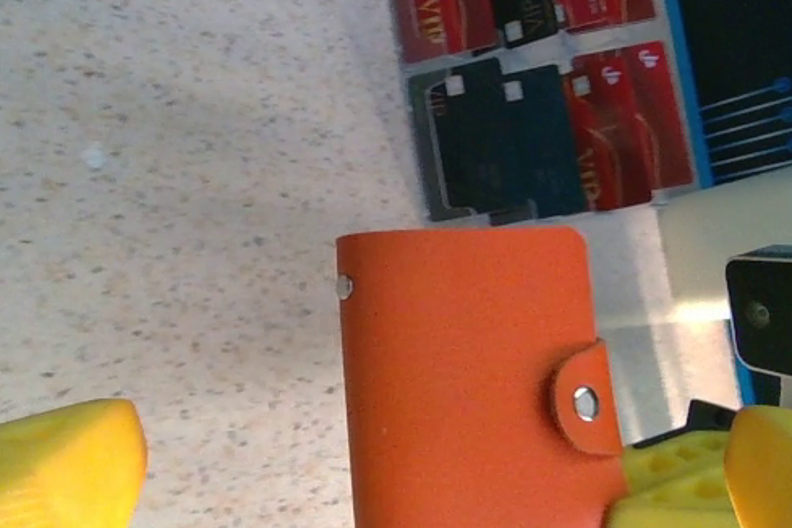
Relative to the gripper, the card holder at (486, 442) is on the right.
best vertical move in the frame to get away from the card holder at (486, 442): up
